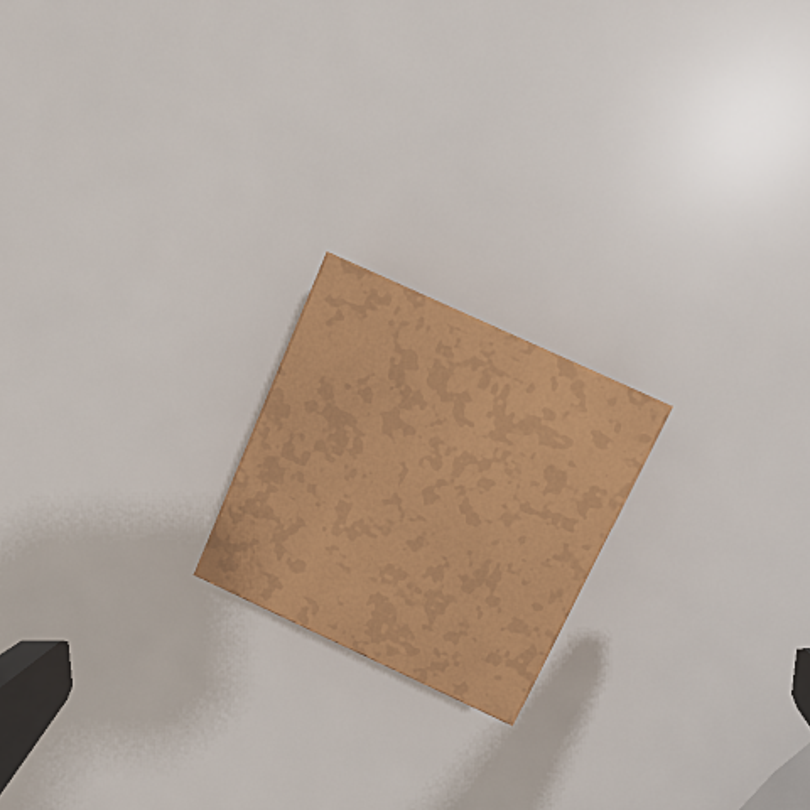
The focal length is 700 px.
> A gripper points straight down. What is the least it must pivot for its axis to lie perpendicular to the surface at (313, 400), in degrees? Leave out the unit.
0
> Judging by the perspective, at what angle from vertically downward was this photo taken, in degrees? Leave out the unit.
10
